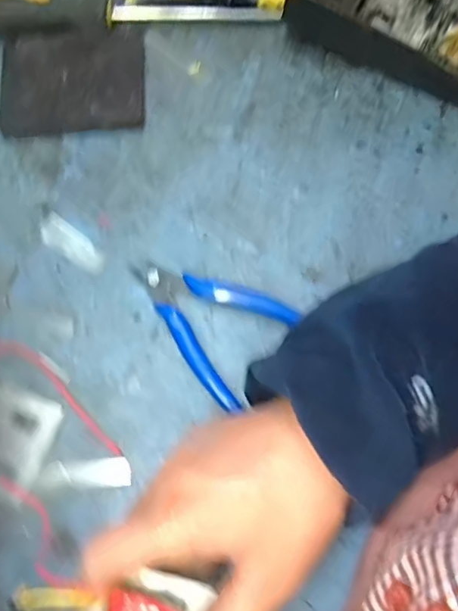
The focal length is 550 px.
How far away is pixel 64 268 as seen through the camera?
379 mm

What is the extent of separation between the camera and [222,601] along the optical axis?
0.256m

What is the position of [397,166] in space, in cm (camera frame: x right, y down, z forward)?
(12.0, -9.8, 39.6)

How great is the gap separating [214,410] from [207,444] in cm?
7.5

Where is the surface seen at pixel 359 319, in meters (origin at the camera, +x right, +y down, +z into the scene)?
(0.067, 0.008, 0.280)

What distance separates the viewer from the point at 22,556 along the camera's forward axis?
0.330 meters

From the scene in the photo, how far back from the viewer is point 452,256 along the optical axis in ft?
1.025

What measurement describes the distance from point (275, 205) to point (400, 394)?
0.180 meters

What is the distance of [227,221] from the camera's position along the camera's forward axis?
0.390 m

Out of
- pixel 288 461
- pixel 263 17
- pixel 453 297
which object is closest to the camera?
pixel 288 461

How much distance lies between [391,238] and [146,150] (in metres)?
0.186

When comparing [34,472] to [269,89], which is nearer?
[34,472]

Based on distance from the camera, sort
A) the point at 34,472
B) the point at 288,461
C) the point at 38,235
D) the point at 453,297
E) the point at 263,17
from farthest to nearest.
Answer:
the point at 263,17 → the point at 38,235 → the point at 34,472 → the point at 453,297 → the point at 288,461

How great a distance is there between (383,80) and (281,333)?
20.6 cm

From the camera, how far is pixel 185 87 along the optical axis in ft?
1.380

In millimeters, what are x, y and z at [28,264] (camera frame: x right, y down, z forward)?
(-140, -28, 381)

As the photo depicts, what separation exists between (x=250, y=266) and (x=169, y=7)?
213 mm

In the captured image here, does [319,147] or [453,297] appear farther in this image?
[319,147]

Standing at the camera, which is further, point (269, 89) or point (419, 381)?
point (269, 89)

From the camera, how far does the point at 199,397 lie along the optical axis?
0.353m

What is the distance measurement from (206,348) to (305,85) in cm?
21.4

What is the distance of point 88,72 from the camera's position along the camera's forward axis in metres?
0.407

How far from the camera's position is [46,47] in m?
0.415
